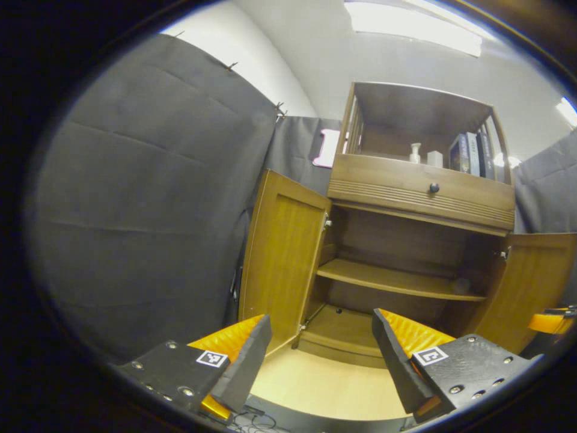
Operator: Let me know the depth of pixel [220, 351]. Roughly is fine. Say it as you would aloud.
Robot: Nine centimetres
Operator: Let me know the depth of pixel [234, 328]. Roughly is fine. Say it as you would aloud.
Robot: Twelve centimetres
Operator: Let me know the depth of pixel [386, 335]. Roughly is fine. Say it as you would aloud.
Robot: Ten centimetres
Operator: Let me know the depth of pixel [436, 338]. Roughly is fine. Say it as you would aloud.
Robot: Seven centimetres
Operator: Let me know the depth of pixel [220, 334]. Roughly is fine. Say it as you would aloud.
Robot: Eleven centimetres
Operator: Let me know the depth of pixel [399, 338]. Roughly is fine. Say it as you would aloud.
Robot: Nine centimetres
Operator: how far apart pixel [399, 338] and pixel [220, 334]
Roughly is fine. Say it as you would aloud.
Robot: Thirteen centimetres
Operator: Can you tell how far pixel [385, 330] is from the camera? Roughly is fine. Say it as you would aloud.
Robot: Eleven centimetres
